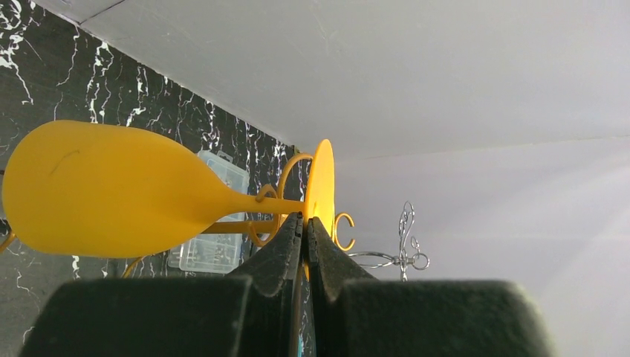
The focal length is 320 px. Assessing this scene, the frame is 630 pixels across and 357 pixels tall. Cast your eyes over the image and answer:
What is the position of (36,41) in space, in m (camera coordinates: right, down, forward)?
(-0.319, -0.164, 0.371)

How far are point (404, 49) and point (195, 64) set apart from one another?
12.97 inches

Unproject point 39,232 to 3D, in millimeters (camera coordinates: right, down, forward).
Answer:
(-111, 21, 130)

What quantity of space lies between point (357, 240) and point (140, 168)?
92.6 cm

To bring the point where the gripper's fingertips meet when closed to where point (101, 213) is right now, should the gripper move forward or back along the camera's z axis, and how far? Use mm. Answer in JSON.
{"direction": "back", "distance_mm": 21}

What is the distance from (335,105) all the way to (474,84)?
10.34 inches

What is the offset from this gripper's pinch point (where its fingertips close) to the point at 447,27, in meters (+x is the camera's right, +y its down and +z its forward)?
(0.190, -0.226, 0.281)

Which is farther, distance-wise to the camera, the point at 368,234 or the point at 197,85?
the point at 368,234

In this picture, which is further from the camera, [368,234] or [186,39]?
[368,234]

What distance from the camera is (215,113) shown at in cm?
64.7

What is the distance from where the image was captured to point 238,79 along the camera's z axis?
0.568 metres

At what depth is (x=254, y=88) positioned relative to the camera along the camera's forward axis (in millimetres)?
598

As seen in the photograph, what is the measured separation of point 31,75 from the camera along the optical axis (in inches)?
14.35

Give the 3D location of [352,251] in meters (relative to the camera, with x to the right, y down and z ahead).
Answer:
(0.136, 0.218, 1.012)

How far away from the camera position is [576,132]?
0.750m

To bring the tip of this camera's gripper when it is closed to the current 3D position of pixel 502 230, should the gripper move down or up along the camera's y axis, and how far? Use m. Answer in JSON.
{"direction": "down", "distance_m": 0.110}

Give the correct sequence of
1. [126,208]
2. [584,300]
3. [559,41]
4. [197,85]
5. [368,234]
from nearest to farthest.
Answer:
[126,208] < [559,41] < [197,85] < [584,300] < [368,234]

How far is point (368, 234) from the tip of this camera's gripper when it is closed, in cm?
88.1

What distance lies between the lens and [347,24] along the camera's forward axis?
1.415 feet

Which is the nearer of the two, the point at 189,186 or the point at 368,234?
the point at 189,186

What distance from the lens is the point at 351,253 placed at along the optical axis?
101.2 cm

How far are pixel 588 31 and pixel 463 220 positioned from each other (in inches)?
21.61

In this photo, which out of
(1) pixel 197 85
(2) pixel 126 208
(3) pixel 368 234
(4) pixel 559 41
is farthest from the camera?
(3) pixel 368 234

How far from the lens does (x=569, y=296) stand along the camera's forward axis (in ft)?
2.409

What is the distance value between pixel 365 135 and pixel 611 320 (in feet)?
2.239

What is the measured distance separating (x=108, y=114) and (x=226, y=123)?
0.850ft

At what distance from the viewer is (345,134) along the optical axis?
33.17 inches
